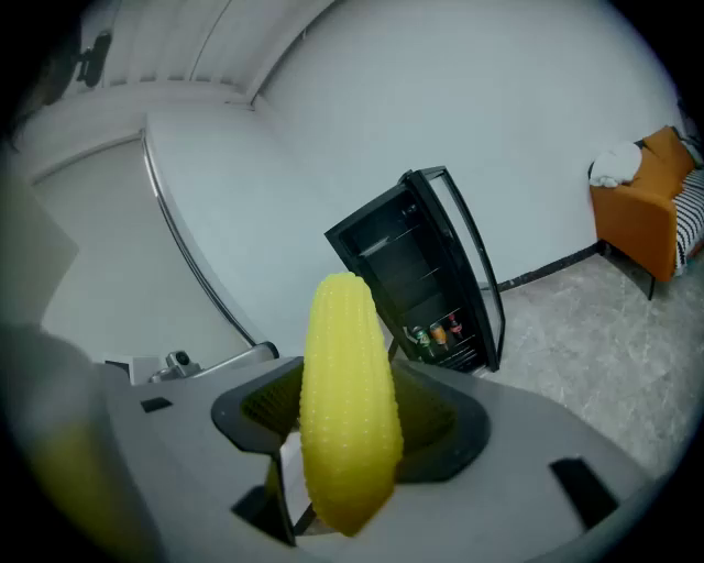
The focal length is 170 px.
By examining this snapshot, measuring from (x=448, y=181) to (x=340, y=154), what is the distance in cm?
86.7

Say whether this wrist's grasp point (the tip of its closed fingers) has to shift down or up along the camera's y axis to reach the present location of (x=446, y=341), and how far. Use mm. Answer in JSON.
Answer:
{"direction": "down", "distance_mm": 287}

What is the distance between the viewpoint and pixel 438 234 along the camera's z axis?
0.564m

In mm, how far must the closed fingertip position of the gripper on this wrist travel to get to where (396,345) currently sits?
1376

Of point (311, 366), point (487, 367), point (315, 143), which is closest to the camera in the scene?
point (311, 366)

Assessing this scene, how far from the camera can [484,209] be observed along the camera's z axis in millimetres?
877

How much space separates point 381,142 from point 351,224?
33.83 inches

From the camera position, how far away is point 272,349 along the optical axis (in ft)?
0.461

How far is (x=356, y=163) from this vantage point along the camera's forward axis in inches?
43.55

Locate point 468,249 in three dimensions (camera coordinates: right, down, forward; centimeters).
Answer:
(61.4, -15.7, 77.5)

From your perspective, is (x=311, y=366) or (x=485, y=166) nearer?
(x=311, y=366)

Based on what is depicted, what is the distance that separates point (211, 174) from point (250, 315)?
32.73 inches

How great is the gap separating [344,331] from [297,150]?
67.21 inches

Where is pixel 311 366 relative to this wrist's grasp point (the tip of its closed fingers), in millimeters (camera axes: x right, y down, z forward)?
(-15, -5, -24)

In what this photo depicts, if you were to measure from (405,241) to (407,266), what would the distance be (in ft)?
0.470

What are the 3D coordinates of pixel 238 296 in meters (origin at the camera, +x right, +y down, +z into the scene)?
(-0.514, 0.080, 0.661)

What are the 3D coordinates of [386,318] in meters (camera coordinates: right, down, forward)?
(0.145, 0.169, 0.687)

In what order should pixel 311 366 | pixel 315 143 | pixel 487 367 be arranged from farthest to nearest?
pixel 315 143 → pixel 487 367 → pixel 311 366

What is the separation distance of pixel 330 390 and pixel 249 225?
964 millimetres

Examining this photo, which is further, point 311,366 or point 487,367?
point 487,367

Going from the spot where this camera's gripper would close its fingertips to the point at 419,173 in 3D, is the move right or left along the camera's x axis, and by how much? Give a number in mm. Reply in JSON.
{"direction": "right", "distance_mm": 227}

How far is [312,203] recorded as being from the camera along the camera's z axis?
1.230 meters

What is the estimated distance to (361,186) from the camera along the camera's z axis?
46.66 inches

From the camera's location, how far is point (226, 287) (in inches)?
24.83

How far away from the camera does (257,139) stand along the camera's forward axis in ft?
3.338

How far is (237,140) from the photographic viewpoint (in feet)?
2.831
